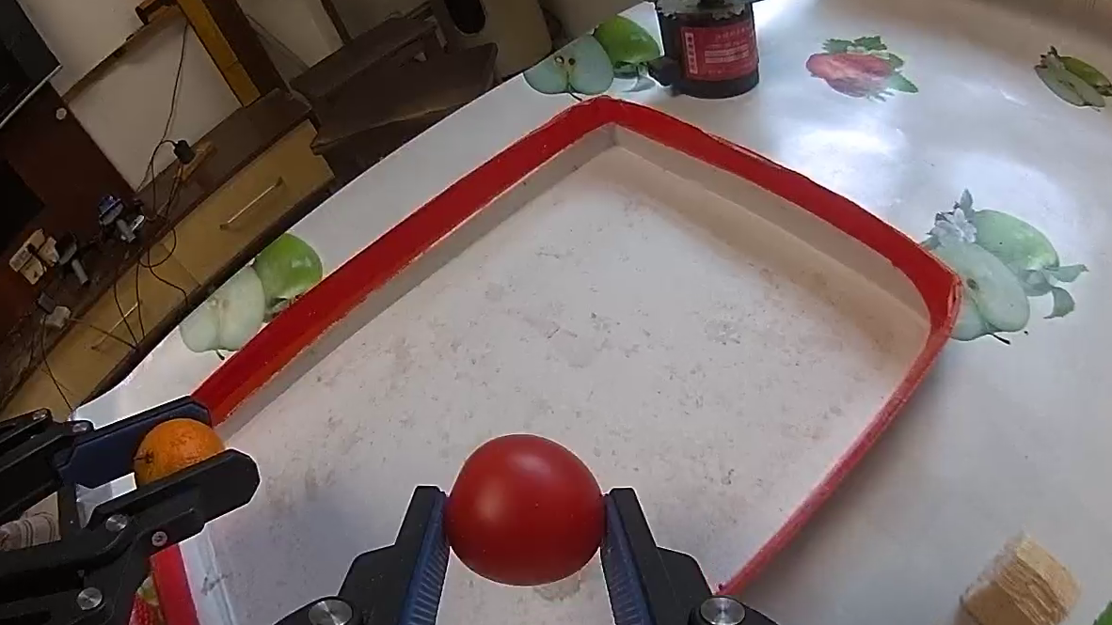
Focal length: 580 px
Say the green fruit located at column 288, row 265 is blown leftward. Does it drift toward the edge or the middle of the image? The edge.
Gust hitting the small orange fruit located at column 178, row 444 on its outward-facing side: would it move right or left in the photo? Right.
Treated as a south-up map, would the green fruit located at column 288, row 265 lie to the south of the small orange fruit located at column 178, row 444? Yes.
Suppose the small orange fruit located at column 178, row 444 gets nudged to the left in the picture; would it end up more centred? No.
Would 'it's to the left of the green fruit located at column 288, row 265' be a correct hint for locating the red tomato located at column 523, row 520 in this photo? No.
If pixel rows were numbered from the bottom of the photo upward, which of the small orange fruit located at column 178, row 444 or the green fruit located at column 288, row 265 would sit on a higher-numbered row? The green fruit.
